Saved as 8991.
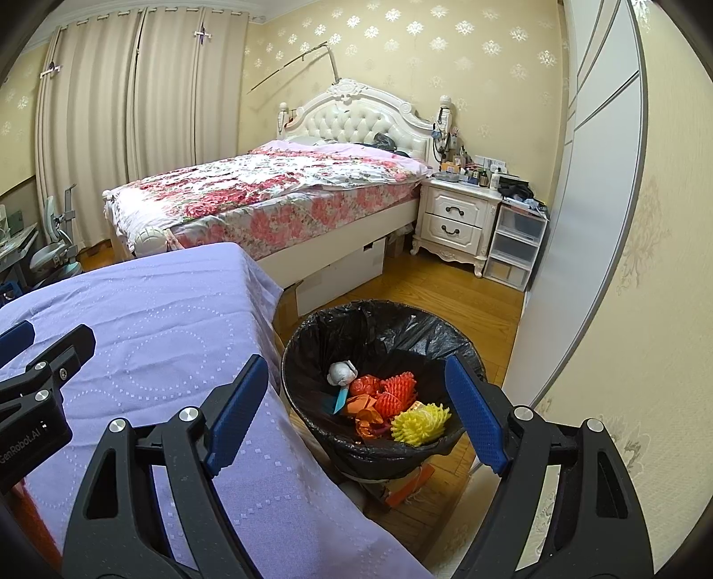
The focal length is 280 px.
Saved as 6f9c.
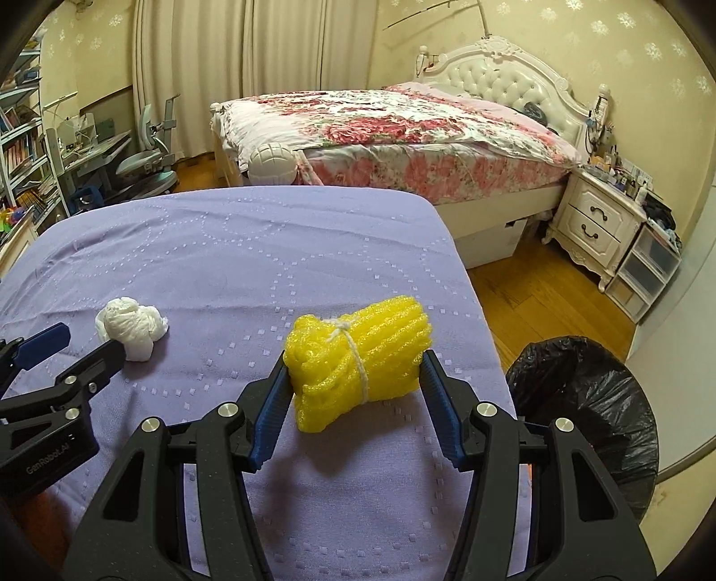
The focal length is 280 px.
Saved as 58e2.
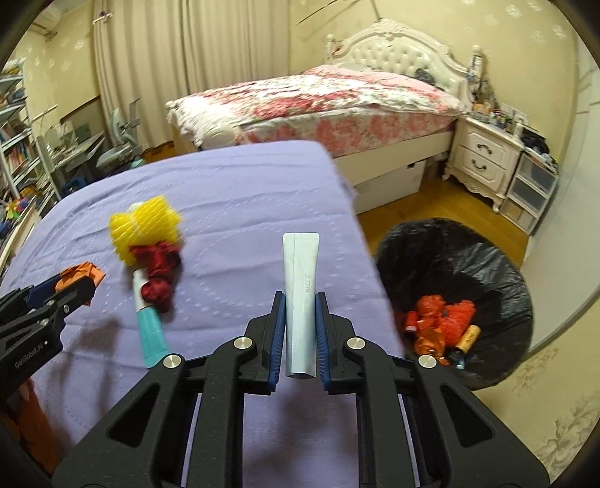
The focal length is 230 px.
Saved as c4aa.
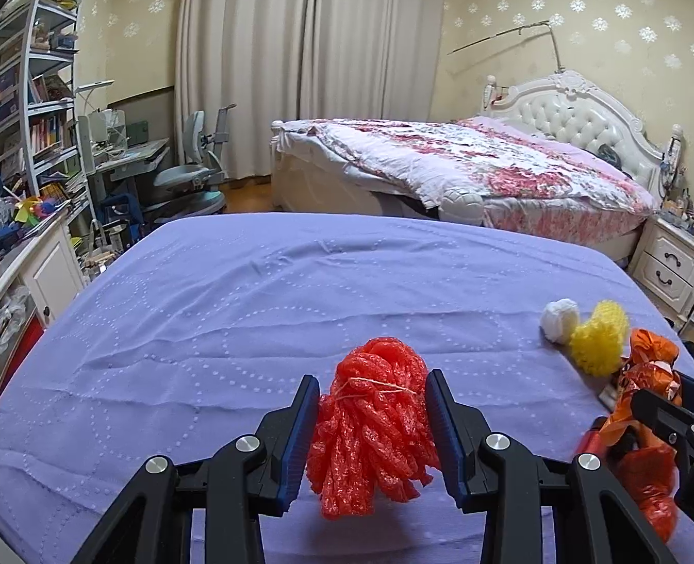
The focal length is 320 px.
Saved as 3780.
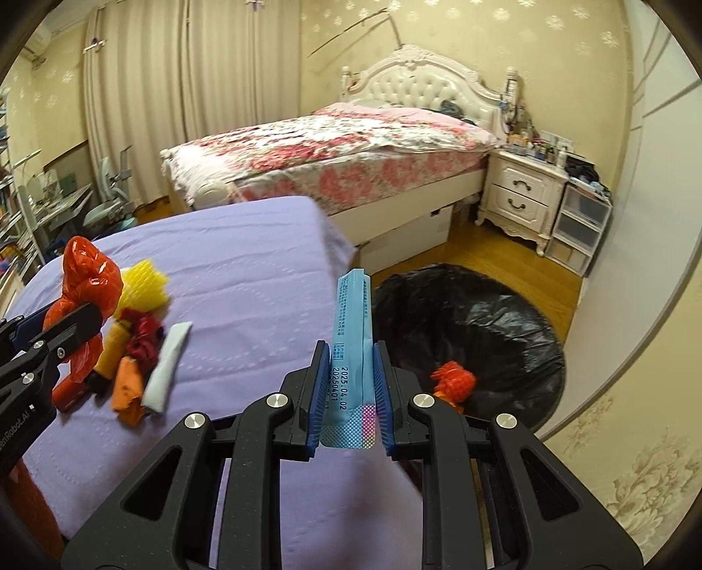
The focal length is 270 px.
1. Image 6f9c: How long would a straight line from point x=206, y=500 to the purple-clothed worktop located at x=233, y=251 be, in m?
0.21
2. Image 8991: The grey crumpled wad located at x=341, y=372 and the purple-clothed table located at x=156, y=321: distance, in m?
0.28
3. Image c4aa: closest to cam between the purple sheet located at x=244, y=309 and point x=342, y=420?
point x=342, y=420
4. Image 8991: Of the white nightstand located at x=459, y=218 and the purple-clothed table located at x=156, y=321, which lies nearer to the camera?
purple-clothed table
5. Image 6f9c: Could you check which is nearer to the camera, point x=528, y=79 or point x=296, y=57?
point x=528, y=79
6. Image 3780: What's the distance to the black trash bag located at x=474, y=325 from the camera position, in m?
0.37
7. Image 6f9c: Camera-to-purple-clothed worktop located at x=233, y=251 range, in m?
0.22
